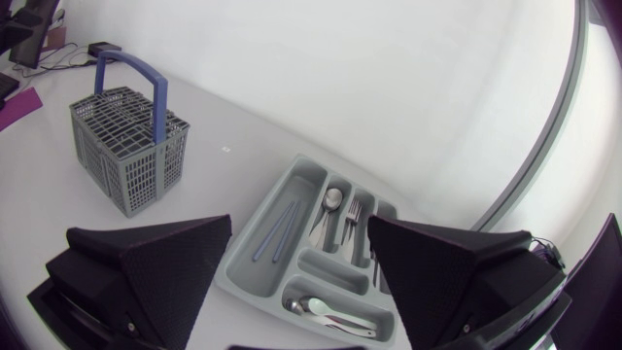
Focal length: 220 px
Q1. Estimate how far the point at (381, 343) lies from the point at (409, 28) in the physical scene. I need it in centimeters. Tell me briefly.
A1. The point at (409, 28) and the point at (381, 343) are 77.0 centimeters apart.

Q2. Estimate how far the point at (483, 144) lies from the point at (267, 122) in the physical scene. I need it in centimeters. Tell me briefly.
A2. The point at (267, 122) and the point at (483, 144) are 80.0 centimeters apart.

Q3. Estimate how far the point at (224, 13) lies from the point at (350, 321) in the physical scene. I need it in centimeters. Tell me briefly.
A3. The point at (350, 321) and the point at (224, 13) are 92.3 centimeters apart.

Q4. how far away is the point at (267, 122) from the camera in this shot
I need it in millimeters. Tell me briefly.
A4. Measured from the camera, the point at (267, 122) is 746 millimeters away.

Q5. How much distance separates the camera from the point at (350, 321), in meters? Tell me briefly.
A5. From the viewpoint of this photo, the point at (350, 321) is 0.268 meters away.

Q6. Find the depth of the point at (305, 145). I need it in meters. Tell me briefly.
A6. The z-distance from the camera to the point at (305, 145) is 0.715 meters.

